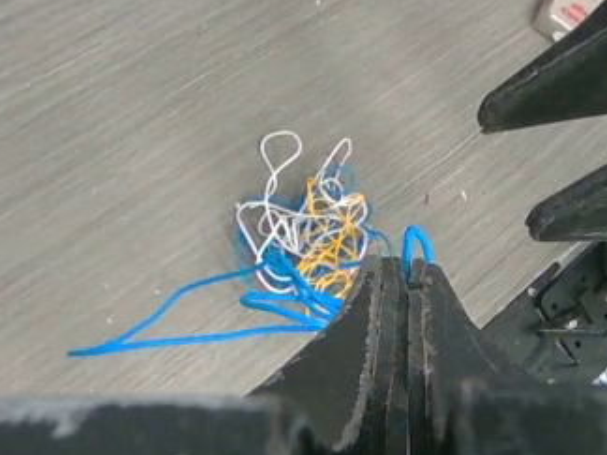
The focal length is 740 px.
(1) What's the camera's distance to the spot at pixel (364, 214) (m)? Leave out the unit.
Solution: 0.564
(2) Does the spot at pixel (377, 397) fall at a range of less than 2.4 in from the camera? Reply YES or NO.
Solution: NO
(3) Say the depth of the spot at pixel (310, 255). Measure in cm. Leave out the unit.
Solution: 54.2
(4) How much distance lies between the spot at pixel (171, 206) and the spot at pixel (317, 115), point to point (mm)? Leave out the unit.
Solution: 129
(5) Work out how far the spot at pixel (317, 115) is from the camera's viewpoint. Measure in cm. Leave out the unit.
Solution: 56.4
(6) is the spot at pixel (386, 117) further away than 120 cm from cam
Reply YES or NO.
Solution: NO
